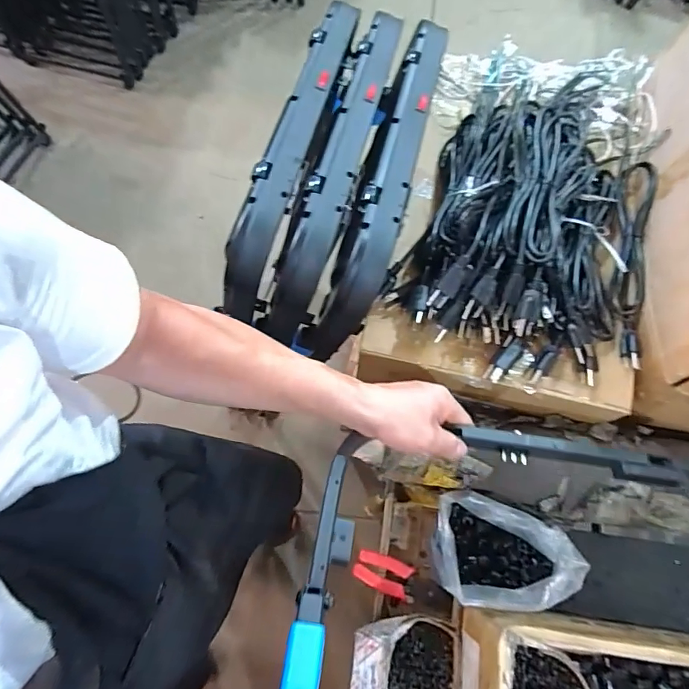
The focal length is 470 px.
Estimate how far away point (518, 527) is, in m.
0.592
